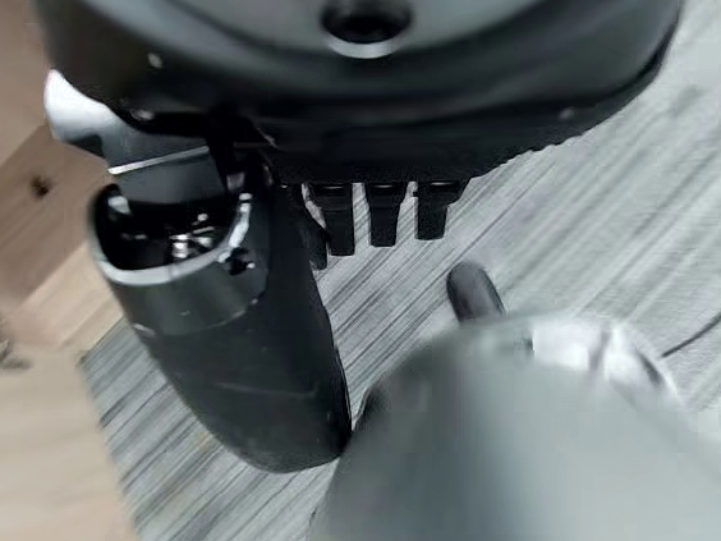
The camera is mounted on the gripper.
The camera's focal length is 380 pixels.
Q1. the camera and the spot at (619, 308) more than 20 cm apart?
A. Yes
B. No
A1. A. Yes

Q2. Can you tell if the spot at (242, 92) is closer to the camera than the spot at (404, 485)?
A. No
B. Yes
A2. B. Yes

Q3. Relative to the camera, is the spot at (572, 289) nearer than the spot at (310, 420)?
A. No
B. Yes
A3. A. No

